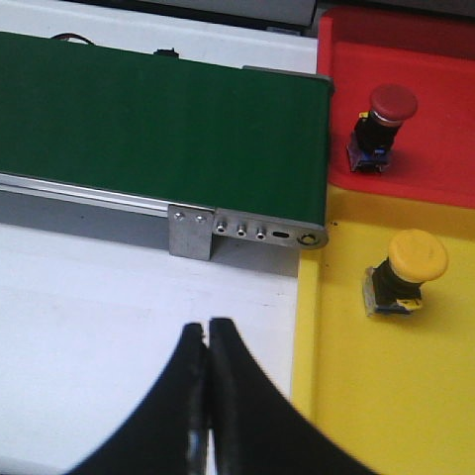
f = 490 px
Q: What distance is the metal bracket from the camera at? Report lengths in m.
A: Around 0.354 meters.
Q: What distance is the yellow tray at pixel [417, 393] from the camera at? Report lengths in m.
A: Around 0.344 meters.
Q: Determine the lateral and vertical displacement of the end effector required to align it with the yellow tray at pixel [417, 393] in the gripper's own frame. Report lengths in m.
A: 0.145 meters to the right and 0.159 meters down.
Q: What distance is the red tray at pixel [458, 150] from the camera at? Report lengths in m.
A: Around 0.470 meters.
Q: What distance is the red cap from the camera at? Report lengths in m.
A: Around 0.391 meters.
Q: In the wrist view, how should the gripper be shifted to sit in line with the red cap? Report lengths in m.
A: 0.147 meters to the right and 0.025 meters up.
